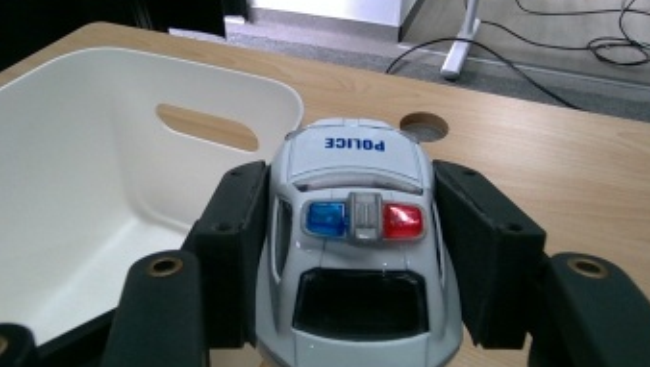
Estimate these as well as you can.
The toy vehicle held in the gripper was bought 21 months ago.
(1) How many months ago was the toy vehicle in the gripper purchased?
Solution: 21 months ago
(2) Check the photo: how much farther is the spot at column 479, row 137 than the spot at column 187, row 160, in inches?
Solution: 4.5 inches
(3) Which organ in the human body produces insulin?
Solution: The pancreas
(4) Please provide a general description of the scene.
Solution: A black two-fingered gripper holds a pale toy police car with blue and red roof lights above a wooden table. A white container with a cut-out handle stands to the left. Beyond the table, dark cables lie on a grey floor near a metal table leg.
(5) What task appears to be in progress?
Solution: Picking up or placing a toy car
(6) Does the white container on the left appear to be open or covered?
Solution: The white container is open at the top.
